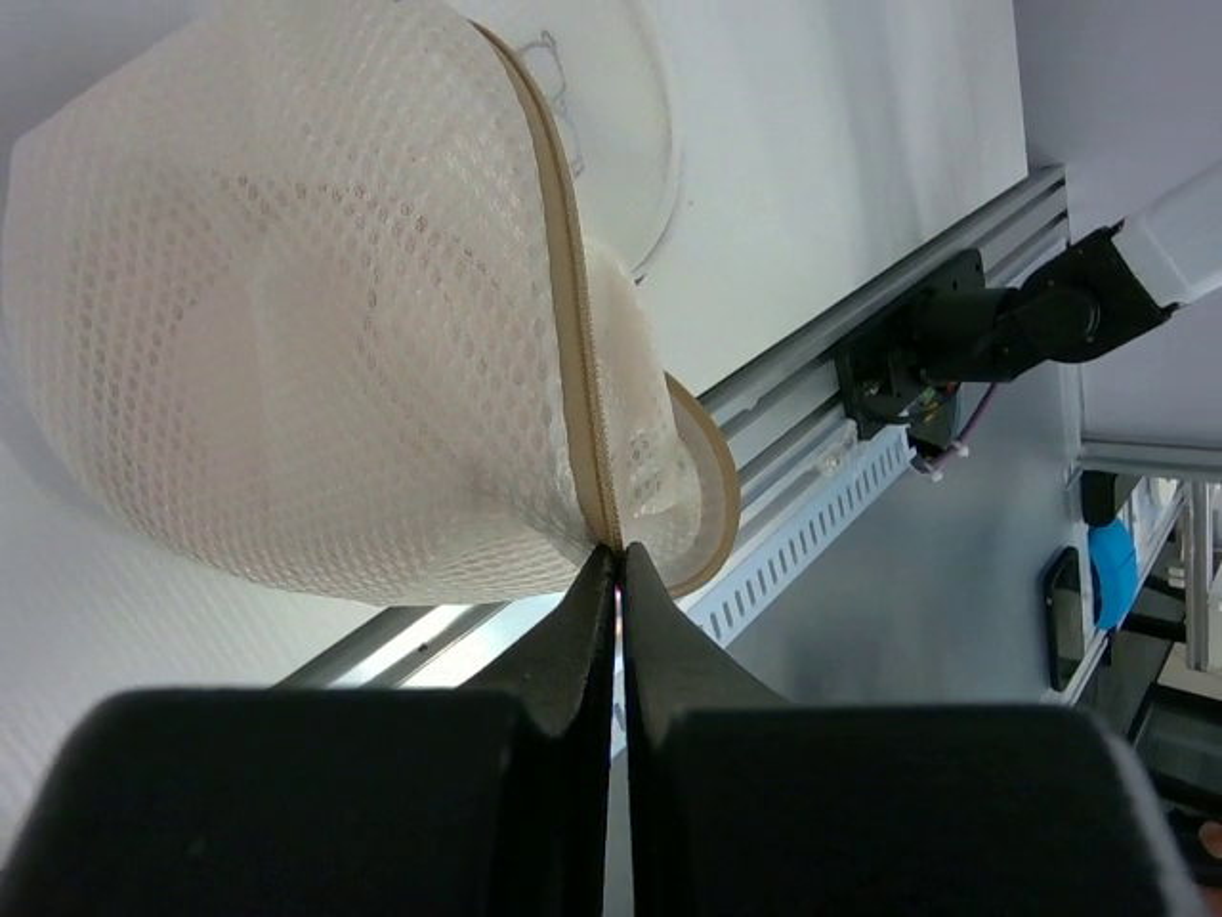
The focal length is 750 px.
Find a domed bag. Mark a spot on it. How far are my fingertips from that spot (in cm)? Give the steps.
Where the fingertips would meet: pixel (613, 555), depth ≈ 14.9 cm
Domed bag: pixel (319, 333), depth ≈ 17.2 cm
Ahead = object depth - fingertip depth = 17.2 - 14.9 = 2.3 cm
Right of the fingertips ≈ -6.8 cm
Down from the fingertips ≈ -4.8 cm
Distance = sqrt(ahead^2 + right^2 + down^2) = sqrt(2.3^2 + (-6.8)^2 + (-4.8)^2) = 8.6 cm
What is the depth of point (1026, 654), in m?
0.753
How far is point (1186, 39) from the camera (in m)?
0.587
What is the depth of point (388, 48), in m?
0.155
